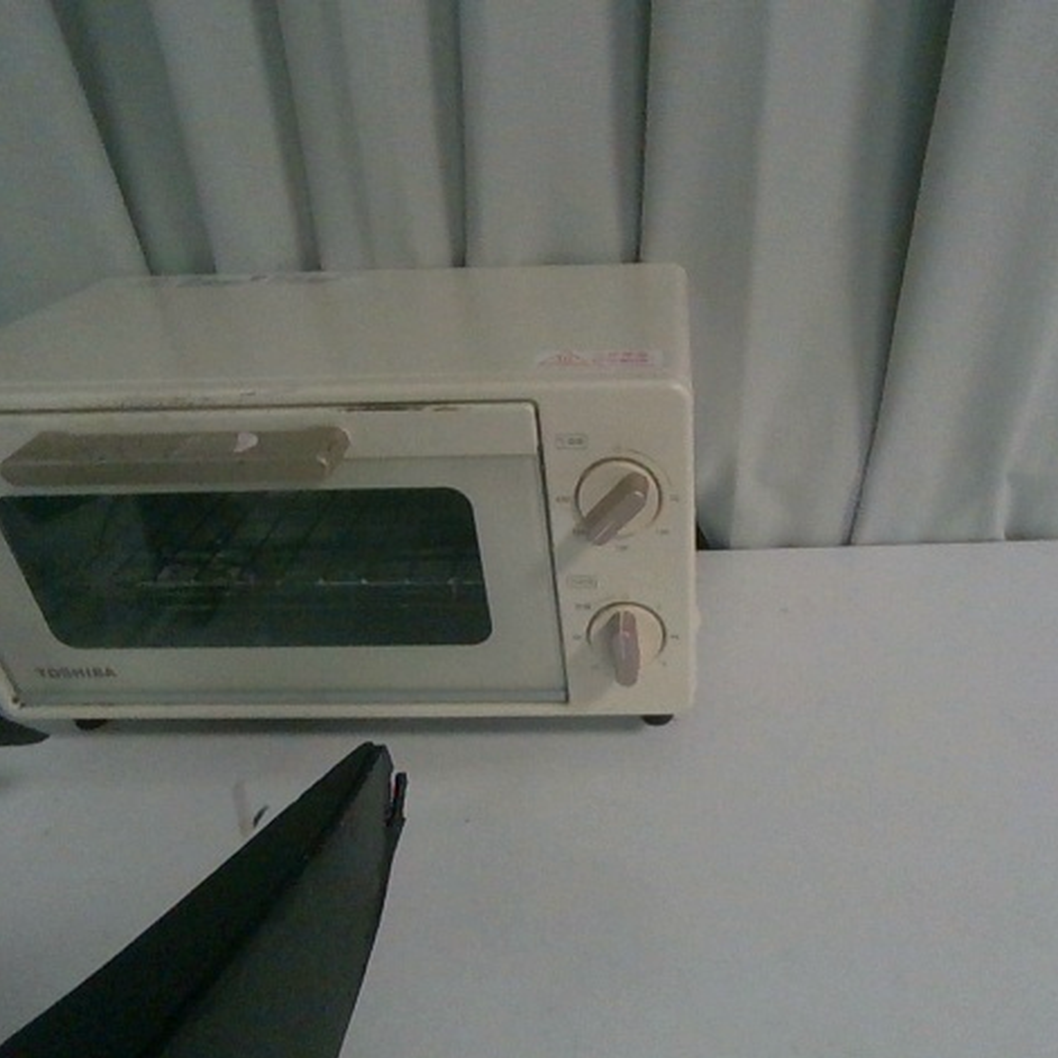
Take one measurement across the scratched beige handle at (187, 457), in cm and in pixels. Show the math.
Physical span ≈ 13.7 cm
Endpoints: (5, 460), (342, 455)
Span in pixels = √((342 - 5)² + (460 - 455)²) = 337 px
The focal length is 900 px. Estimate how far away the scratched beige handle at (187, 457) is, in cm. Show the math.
Distance from the camera = focal length × physical span / span in pixels = 900 × 13.7 / 337 = 36.6 cm
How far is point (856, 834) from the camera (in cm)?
42.2
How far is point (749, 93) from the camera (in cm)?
47.0
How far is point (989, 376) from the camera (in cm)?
55.8
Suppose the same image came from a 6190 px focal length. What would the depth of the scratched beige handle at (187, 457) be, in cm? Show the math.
Distance from the camera = focal length × physical span / span in pixels = 6190 × 13.7 / 337 = 251.6 cm
